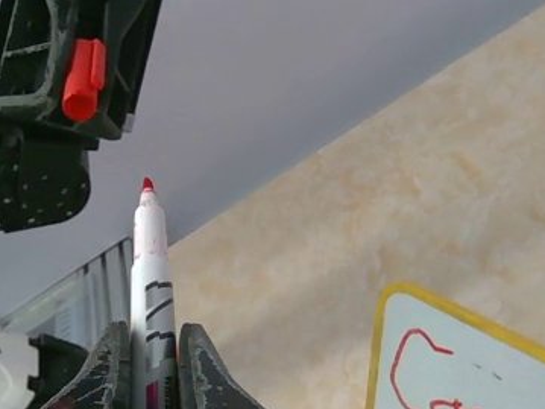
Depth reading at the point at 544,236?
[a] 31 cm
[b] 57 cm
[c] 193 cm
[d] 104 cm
[b]
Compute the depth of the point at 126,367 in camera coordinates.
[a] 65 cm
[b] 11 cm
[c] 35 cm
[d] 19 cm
[b]
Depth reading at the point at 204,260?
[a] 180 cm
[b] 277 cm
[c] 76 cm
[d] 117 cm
[c]
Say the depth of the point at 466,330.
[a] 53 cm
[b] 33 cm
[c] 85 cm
[b]
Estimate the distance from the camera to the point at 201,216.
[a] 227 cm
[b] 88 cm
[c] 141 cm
[b]
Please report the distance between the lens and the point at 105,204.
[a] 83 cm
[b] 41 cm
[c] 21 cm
[a]
